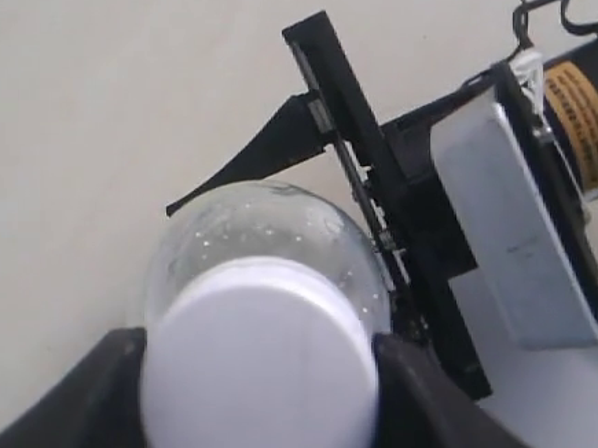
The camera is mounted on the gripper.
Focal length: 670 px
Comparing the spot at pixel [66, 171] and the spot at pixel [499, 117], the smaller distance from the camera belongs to the spot at pixel [499, 117].
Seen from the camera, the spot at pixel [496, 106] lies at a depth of 18.3cm.
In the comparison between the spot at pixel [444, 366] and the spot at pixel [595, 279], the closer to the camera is the spot at pixel [595, 279].
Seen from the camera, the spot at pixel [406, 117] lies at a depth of 24.8cm.
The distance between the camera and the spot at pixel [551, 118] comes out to 24.1cm.
